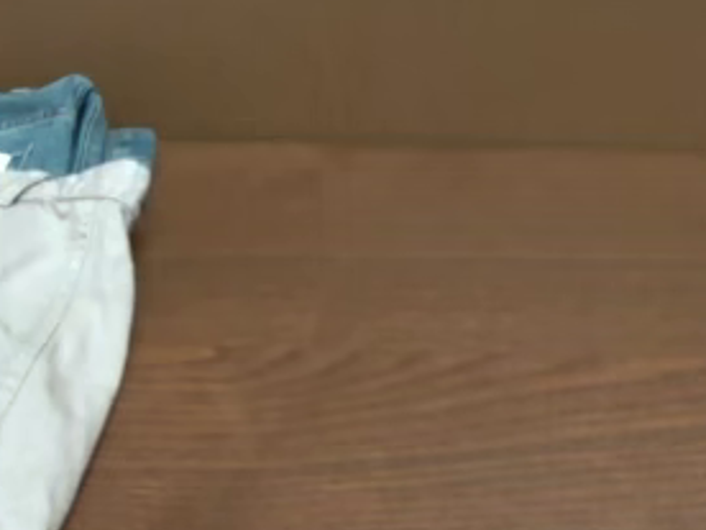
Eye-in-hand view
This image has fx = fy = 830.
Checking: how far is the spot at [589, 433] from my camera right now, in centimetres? 35.8 centimetres
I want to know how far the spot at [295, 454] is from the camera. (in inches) 13.8 inches
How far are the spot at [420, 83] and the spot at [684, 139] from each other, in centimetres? 20.1 centimetres
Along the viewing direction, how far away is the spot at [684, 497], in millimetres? 326 millimetres
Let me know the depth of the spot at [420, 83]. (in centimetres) 60.3 centimetres
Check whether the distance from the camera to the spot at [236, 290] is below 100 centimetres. Yes
